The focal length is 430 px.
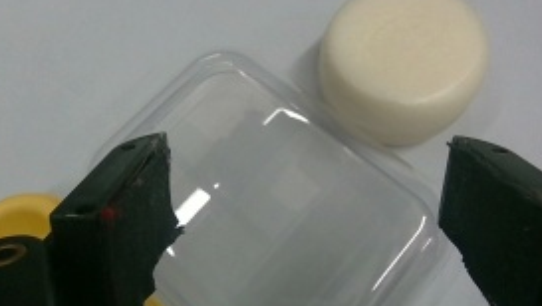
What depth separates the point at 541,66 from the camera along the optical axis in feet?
0.644

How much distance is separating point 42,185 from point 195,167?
0.073 metres

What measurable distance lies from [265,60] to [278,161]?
5.4 centimetres

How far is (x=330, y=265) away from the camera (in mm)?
172

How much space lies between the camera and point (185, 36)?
223 millimetres

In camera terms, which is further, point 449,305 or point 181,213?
point 181,213

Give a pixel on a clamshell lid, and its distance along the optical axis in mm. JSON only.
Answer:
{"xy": [284, 241], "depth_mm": 178}

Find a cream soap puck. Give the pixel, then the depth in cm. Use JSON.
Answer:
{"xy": [404, 62], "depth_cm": 16.4}

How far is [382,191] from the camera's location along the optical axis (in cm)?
18.2

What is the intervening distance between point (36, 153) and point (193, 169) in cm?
7.9

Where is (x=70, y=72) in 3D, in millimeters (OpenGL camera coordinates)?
(-104, 42, -222)

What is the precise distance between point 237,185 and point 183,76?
64 mm

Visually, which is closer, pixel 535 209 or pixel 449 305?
pixel 535 209

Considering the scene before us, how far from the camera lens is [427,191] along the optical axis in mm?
180

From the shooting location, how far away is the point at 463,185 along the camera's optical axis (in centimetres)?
9.3

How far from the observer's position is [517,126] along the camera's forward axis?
187 millimetres

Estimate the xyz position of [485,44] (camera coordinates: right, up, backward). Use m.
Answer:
(0.083, 0.042, -0.167)

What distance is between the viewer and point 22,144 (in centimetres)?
20.8
